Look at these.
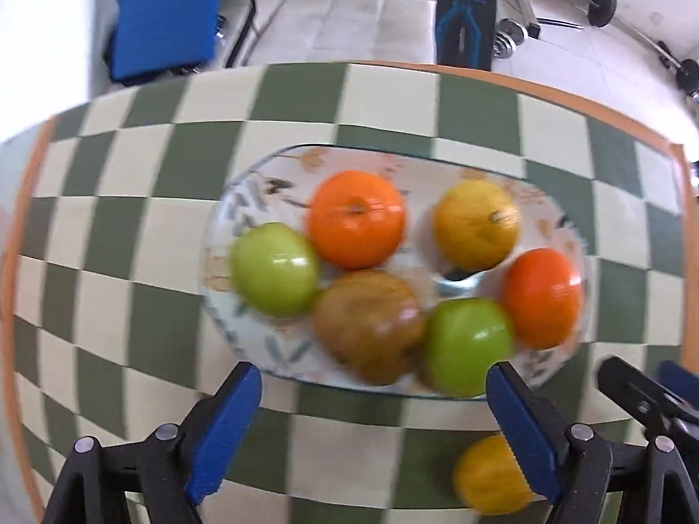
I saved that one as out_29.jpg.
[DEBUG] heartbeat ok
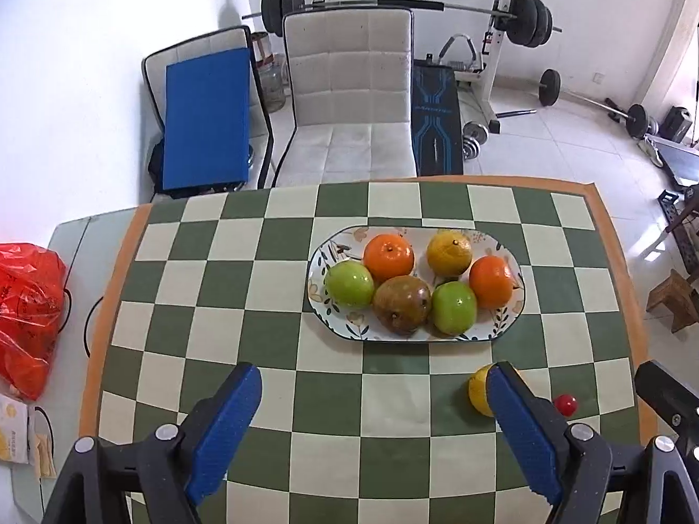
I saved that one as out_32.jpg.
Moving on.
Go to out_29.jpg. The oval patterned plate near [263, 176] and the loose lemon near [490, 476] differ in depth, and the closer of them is the loose lemon.
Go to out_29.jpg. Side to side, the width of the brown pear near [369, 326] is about 61mm.
